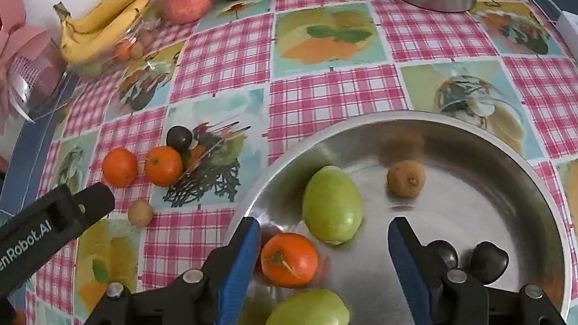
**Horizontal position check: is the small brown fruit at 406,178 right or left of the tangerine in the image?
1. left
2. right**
2

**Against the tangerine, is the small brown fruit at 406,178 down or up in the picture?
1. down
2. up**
2

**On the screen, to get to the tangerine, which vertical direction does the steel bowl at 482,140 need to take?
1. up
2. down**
2

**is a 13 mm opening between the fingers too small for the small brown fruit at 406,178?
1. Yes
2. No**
1

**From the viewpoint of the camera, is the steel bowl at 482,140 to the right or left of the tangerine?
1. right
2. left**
1

